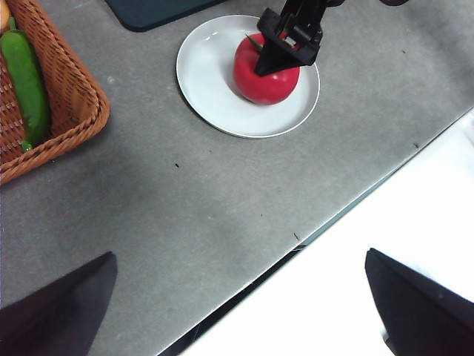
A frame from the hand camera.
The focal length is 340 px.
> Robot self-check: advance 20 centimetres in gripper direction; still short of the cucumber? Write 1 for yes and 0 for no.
1
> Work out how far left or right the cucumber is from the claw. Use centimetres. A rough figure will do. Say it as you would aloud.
twenty-three centimetres to the left
